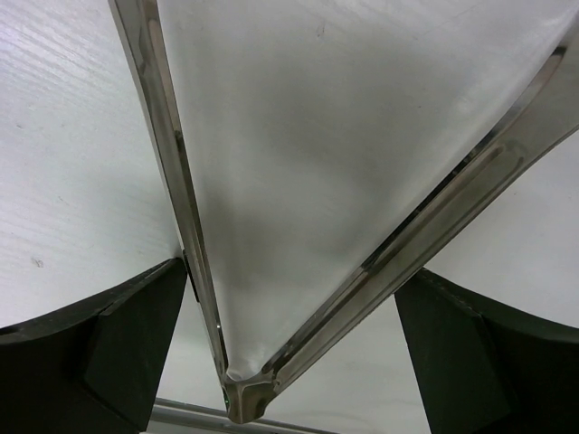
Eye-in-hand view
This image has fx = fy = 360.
distance camera to the surface at (160, 277): 12.5 centimeters.
estimated depth of the surface at (434, 127): 11.7 centimeters.
the surface at (17, 83) range from camera: 10.2 centimeters.
the surface at (347, 159) camera depth: 12.3 centimeters.
the surface at (249, 119) range from camera: 11.2 centimeters.
line length the surface at (17, 83) to the surface at (88, 158): 2.7 centimeters.
